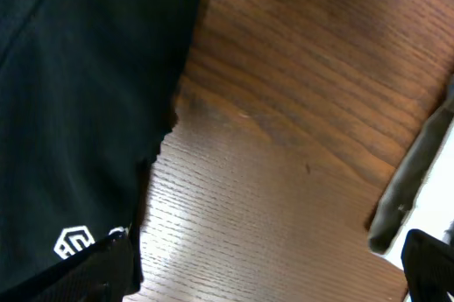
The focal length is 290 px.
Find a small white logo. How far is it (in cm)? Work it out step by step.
Location: (75, 240)
Edge pixels: (53, 250), (88, 231)
Size in pixels = sqrt((88 - 53)^2 + (250 - 231)^2) = 40 px
Real size ≈ 2.3 cm
Distance = focal length * real size / size in pixels = 290 * 2.3 / 40 = 16.7 cm
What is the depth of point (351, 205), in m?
0.22
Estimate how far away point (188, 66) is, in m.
0.18
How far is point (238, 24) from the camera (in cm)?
18.4
